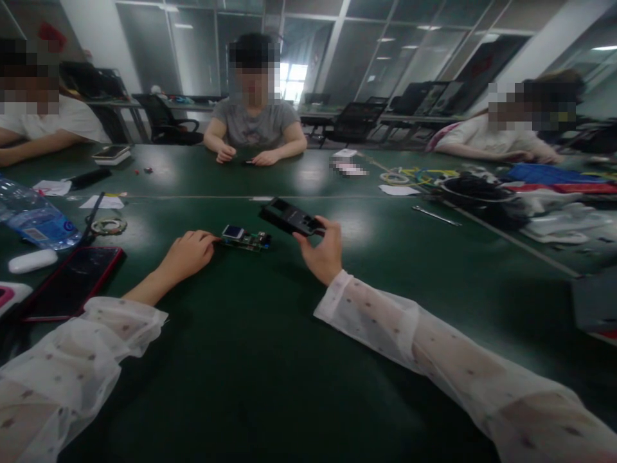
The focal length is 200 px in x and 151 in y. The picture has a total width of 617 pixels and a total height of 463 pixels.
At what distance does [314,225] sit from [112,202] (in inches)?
21.96

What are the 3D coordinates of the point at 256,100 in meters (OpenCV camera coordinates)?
(-0.245, -0.829, 0.919)

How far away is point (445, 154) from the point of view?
1.492m

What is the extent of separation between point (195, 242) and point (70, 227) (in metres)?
0.265

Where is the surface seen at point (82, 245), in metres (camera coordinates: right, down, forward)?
(-0.438, 0.038, 0.287)

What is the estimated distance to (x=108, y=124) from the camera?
6.313 feet

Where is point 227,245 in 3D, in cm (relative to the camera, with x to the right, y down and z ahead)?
(-16.5, 3.8, 38.3)

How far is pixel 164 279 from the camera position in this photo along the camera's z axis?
25.5 cm

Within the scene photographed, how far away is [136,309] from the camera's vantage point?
0.644 ft

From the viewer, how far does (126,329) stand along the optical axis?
18.2 cm

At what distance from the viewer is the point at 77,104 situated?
714 mm

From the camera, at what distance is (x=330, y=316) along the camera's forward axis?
1.001 ft

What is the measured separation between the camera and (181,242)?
325 mm

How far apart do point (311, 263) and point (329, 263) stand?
0.092ft

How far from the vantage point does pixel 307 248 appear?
1.159 feet
